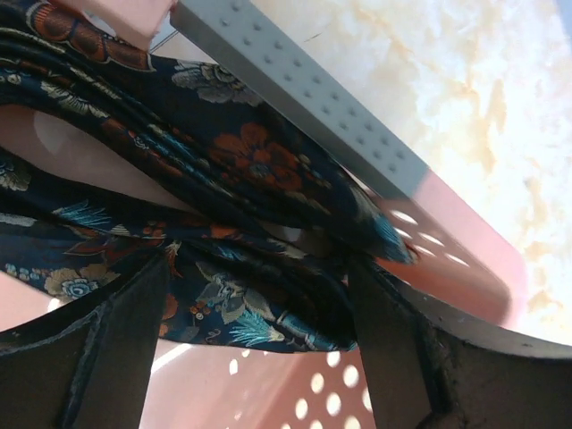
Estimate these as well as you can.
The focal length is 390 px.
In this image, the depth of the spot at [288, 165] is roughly 4.6 inches.
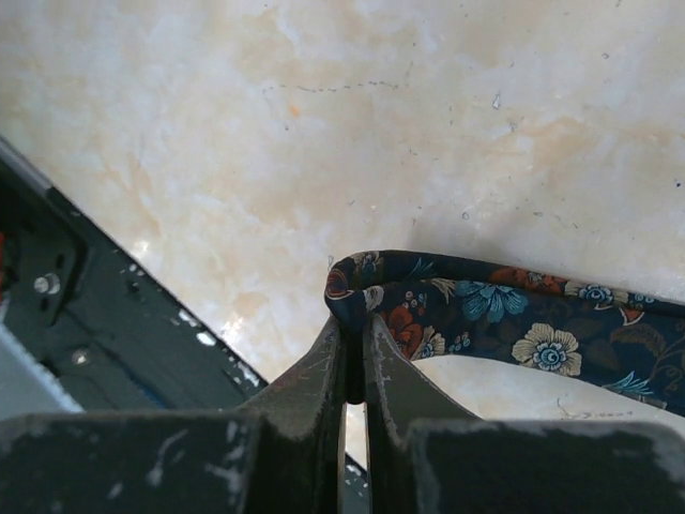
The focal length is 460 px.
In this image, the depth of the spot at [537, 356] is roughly 7.0 inches.
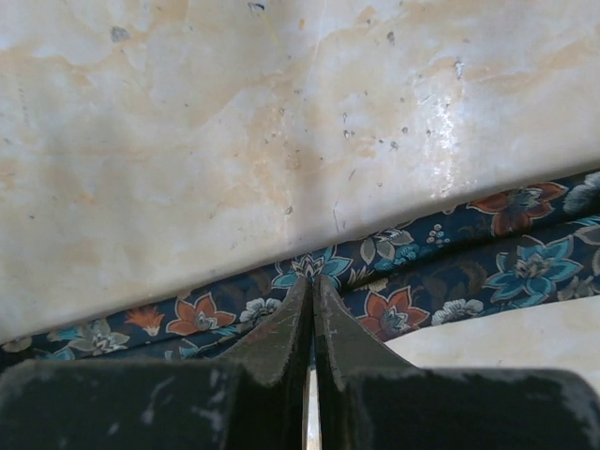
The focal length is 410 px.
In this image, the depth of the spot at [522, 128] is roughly 6.5 inches.
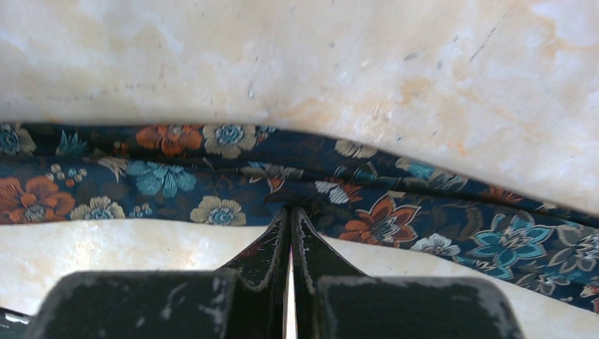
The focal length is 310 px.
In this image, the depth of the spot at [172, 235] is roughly 6.4 inches.
